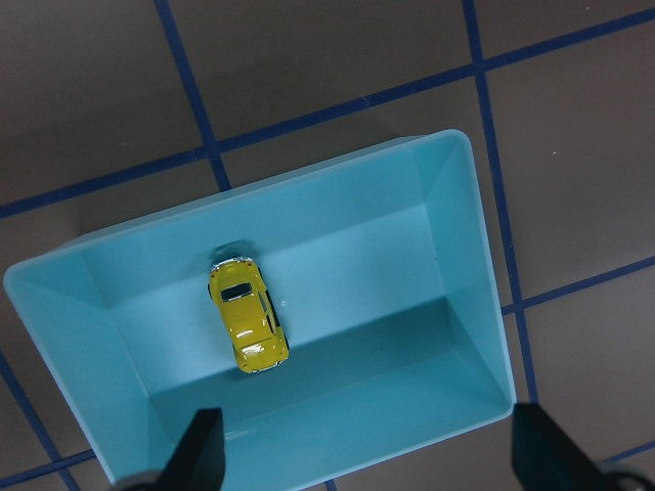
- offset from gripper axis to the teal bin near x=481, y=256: Right by 4 inches; up by 1 inch
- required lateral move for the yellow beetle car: Left
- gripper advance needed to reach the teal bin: 8 inches
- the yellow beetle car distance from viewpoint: 16 inches
